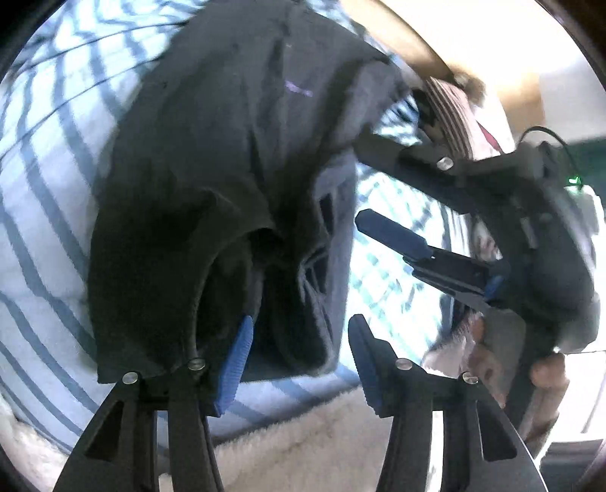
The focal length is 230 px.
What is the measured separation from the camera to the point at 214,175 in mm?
183

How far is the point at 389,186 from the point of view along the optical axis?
1.048 feet

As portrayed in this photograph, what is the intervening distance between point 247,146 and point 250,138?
1.0 centimetres

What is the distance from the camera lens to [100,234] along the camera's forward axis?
0.438 ft

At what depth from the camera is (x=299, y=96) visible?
22.7 centimetres

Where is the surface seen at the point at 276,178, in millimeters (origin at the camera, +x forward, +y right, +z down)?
(212, -23, -74)

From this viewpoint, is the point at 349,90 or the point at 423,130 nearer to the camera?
the point at 349,90

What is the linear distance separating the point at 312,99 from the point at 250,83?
0.080 meters

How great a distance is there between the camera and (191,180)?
173 millimetres

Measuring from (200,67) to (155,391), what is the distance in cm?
26.4

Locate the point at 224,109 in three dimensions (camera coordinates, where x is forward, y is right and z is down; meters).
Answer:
(0.182, -0.073, -0.139)

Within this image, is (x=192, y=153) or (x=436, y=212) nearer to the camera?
(x=192, y=153)

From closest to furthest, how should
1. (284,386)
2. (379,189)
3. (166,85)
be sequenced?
(166,85) → (284,386) → (379,189)

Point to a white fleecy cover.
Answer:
(303, 435)

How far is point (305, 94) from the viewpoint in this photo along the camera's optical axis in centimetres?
23.3

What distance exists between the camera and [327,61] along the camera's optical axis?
25.3 centimetres

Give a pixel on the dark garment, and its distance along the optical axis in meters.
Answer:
(211, 170), 0.182 meters

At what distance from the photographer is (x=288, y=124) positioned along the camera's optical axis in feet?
0.718

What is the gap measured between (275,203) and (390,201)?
188 millimetres

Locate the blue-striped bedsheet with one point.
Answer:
[41,226]
